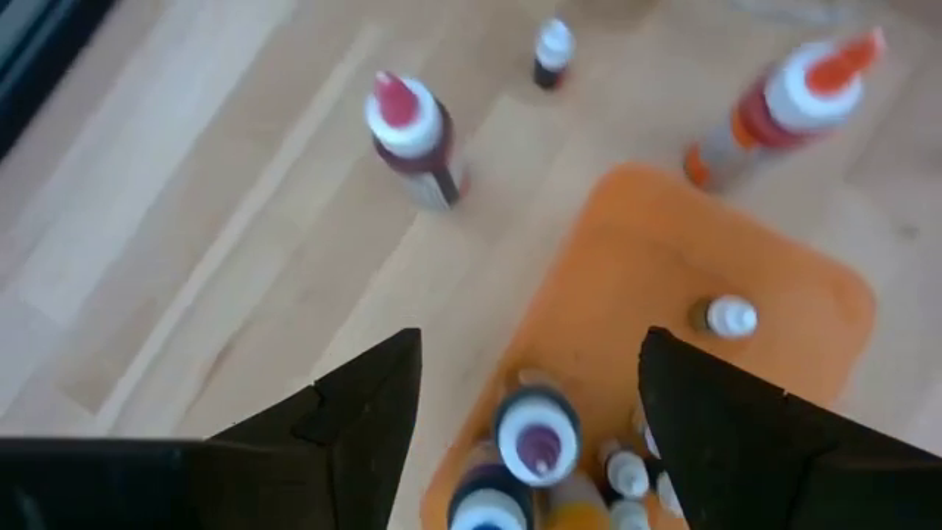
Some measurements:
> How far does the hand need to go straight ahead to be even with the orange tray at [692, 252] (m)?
roughly 0.160 m
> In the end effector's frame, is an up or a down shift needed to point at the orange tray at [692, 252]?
down
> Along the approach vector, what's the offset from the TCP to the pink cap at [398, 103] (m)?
roughly 0.089 m
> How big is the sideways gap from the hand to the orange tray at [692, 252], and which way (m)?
right: 0.112 m
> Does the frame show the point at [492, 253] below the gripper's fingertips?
no
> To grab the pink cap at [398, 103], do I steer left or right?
left
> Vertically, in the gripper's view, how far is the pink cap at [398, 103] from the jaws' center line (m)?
up: 0.053 m
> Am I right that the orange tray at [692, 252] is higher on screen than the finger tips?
yes
